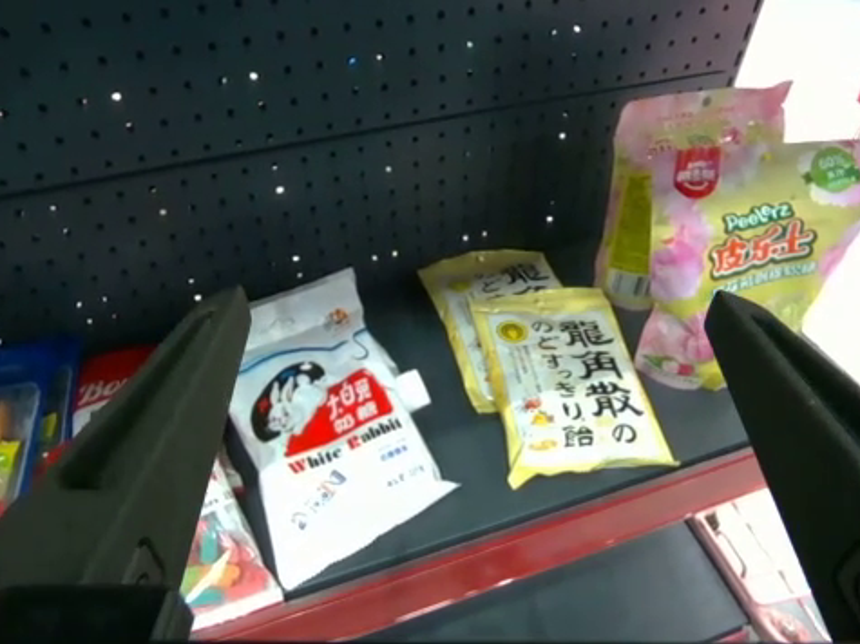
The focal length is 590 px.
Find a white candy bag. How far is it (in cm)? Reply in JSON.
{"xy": [348, 471], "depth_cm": 43.4}
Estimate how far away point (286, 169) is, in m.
0.510
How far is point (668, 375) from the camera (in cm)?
51.9
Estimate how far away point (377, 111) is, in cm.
50.5
